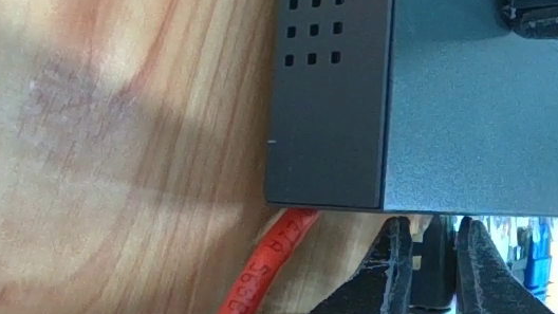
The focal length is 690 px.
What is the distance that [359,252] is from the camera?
0.166m

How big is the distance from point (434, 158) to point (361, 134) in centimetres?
1.7

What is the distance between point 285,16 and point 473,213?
5.3 centimetres

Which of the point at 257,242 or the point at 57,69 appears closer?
the point at 57,69

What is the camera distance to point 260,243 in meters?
0.132

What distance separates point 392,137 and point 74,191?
4.8cm

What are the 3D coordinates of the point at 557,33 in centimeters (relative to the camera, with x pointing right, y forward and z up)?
(5.7, 13.4, 2.6)

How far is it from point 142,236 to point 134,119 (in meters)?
0.019

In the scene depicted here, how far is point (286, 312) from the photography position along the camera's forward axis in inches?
5.81

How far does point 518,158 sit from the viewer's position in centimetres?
15.0

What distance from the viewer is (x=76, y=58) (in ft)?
0.345

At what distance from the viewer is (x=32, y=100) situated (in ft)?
0.331

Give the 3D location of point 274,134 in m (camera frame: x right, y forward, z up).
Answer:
(0.000, 0.128, 0.004)

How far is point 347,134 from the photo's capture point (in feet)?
0.378

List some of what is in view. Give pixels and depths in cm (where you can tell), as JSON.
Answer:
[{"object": "red cable", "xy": [262, 275]}, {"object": "switch", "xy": [500, 5], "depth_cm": 13.9}]

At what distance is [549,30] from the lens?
0.135 metres

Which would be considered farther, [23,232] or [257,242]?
[257,242]

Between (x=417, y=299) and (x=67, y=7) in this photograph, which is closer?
(x=67, y=7)
